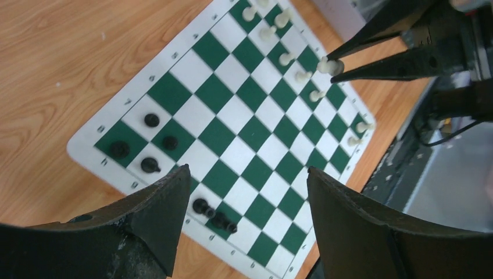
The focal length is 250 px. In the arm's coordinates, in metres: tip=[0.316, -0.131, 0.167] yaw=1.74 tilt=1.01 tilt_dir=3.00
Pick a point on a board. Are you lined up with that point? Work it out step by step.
Board: at (256, 133)
Spot straight below the gripper: (188, 162)
Gap right in the image ≈ 0.091 m
Gap up in the image ≈ 0.037 m
Image right, in the arm's axes = (cos(yaw), sin(yaw)) = (cos(1.74), sin(1.74)) = (-0.168, 0.986)
Image up, in the arm's axes = (-sin(yaw), cos(yaw)) = (-0.986, -0.168)
Move = gap right × image right + gap up × image up = 0.091 × (-0.168, 0.986) + 0.037 × (-0.986, -0.168) = (-0.052, 0.084) m
Goal = tip + move = (0.316, -0.131) + (-0.052, 0.084) = (0.264, -0.047) m
Distance to move = √((-0.052)² + 0.084²) = 0.099 m
Lined up (within 0.02 m)? 0.099 ≥ 0.02, so no
